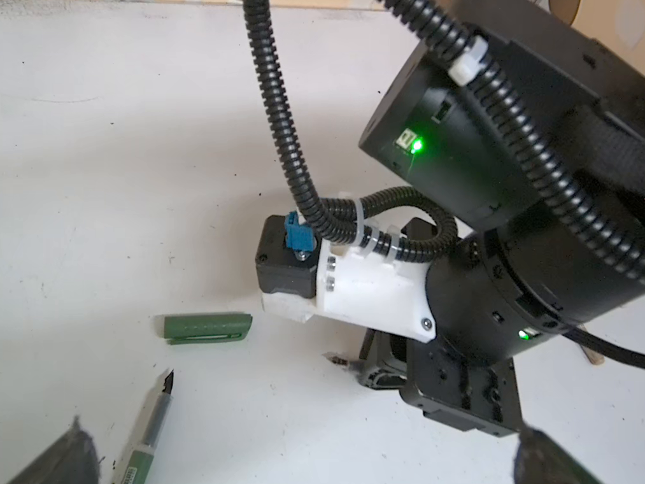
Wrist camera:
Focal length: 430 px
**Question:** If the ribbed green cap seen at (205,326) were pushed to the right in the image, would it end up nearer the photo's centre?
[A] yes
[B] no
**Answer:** [A] yes

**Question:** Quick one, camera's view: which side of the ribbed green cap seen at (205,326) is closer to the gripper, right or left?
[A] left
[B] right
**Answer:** [B] right

